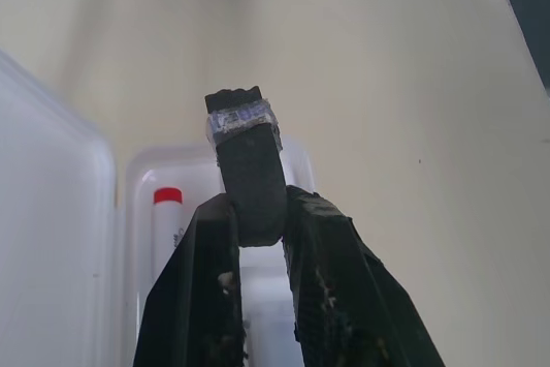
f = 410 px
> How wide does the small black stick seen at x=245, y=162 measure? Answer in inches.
approximately 0.5 in
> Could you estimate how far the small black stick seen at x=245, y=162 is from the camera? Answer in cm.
approximately 8.9 cm
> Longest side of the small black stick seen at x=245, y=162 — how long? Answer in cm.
approximately 3.5 cm
